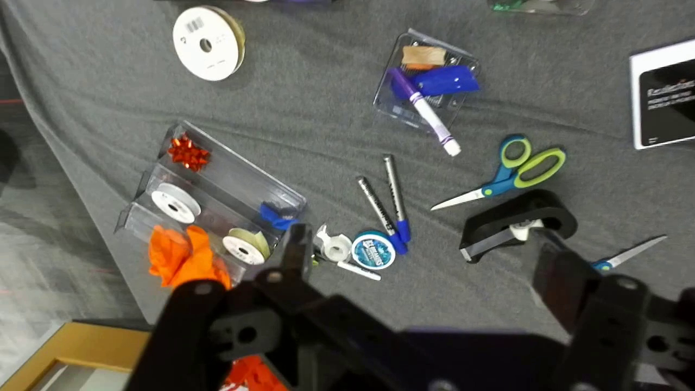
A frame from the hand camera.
Q: The arm must reach the cream-edged white spool at pixel x=175, y=201, starting from the black tape dispenser at pixel x=496, y=228; which direction across the image is that, left or right?
A: left
Q: As a shutter curtain closes across the frame starting from the right, which is hidden last, the black tape dispenser at pixel x=496, y=228 or the cream-edged white spool at pixel x=175, y=201?
A: the cream-edged white spool
